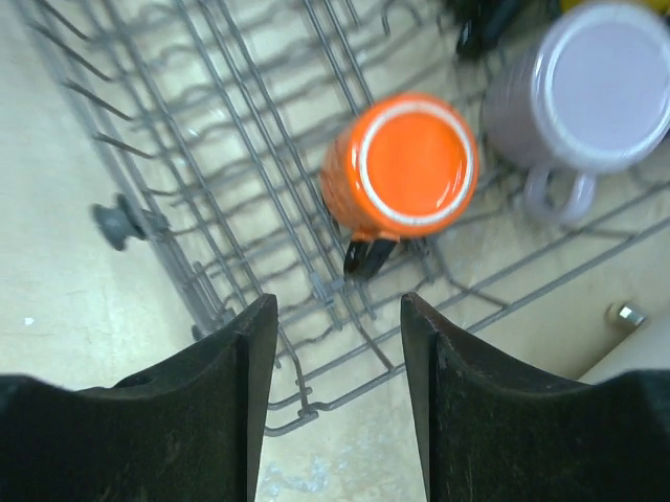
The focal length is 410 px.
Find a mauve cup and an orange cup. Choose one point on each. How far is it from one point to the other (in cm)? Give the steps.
Mauve cup: pixel (603, 78), depth ≈ 24.8 cm
Orange cup: pixel (410, 167), depth ≈ 23.6 cm
Difference in the image plane ≈ 13.4 cm
Depth difference = 24.8 - 23.6 = 1.2 cm
Distance = sqrt(difference in the image plane^2 + depth difference^2) = sqrt(13.4^2 + 1.2^2) = 13.5 cm
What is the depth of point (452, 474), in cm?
8.2
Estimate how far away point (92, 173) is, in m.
0.30
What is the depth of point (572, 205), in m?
0.28
